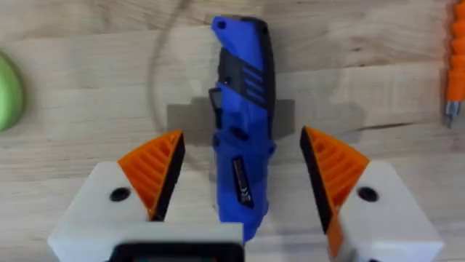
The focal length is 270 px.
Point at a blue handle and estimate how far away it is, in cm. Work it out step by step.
Position in the image: (243, 95)
Endpoints: (216, 128), (271, 128)
Span in pixels = 271 - 216 = 55 px
Physical span ≈ 4.6 cm
Distance = focal length · physical span / span in pixels = 270 · 4.6 / 55 = 22.6 cm
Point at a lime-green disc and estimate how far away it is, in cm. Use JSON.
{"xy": [11, 99], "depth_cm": 23.4}
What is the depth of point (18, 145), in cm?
26.3
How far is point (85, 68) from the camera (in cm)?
24.0
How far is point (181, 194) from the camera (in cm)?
28.1
